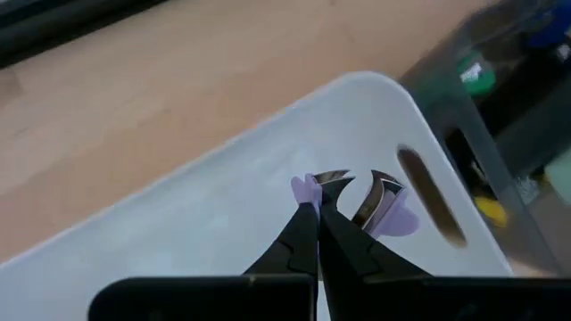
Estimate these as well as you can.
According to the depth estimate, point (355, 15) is 20.8 cm from the camera.
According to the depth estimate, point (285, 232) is 8.0 cm from the camera.
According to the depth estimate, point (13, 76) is 17.0 cm from the camera.
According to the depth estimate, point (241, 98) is 19.0 cm from the camera.
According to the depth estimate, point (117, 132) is 17.6 cm from the camera.
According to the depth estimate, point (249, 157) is 18.7 cm from the camera.
